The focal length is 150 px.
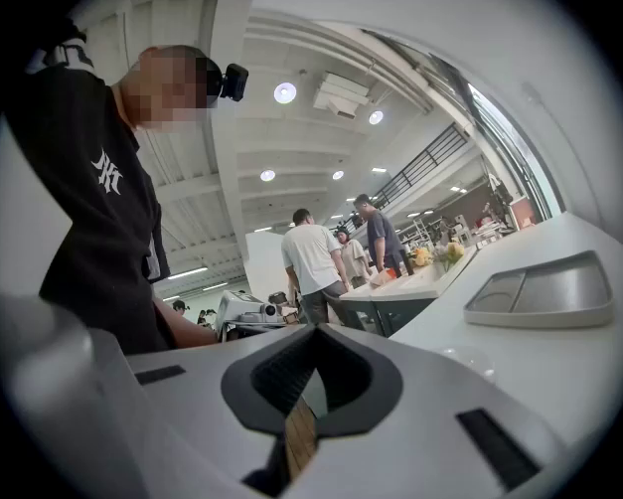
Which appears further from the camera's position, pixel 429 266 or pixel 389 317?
pixel 429 266

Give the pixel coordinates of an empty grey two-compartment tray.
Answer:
[542,289]

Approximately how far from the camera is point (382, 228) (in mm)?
1340

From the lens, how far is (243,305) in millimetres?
221

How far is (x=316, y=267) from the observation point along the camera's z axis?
1261mm

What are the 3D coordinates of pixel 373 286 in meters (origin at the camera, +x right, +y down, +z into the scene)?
(0.518, 0.316, 1.181)

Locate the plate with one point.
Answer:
(472, 361)

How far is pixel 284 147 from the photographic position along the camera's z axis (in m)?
4.059

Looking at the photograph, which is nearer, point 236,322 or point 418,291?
point 236,322

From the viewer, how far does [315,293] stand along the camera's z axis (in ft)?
4.036

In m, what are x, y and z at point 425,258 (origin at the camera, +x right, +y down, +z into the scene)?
(0.829, 0.071, 0.920)

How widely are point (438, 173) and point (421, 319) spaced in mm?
5816

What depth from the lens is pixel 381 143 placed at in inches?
182.59

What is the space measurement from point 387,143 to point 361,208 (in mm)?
5145

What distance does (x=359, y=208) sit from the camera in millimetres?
1607

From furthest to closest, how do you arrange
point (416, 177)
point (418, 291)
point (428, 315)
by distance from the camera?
1. point (416, 177)
2. point (418, 291)
3. point (428, 315)

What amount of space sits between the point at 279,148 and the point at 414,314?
5.067 meters

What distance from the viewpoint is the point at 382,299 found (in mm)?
714

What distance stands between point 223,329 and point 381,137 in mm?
6726
